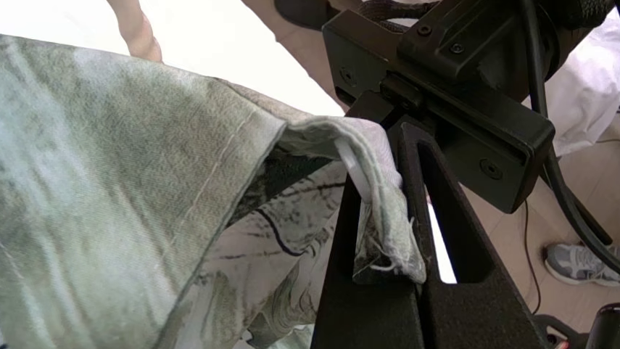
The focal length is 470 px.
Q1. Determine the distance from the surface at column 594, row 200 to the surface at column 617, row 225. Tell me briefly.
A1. Approximately 0.11m.

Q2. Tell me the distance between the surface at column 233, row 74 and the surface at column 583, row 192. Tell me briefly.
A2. About 1.44m.

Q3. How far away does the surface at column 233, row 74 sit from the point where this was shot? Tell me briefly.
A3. Approximately 0.59m.

